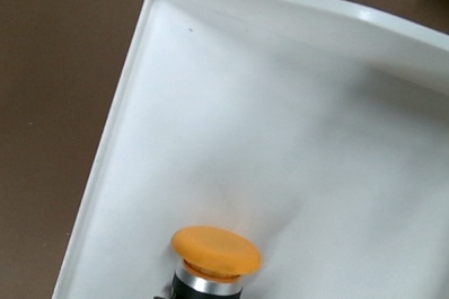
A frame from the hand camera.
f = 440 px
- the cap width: 3.7 centimetres
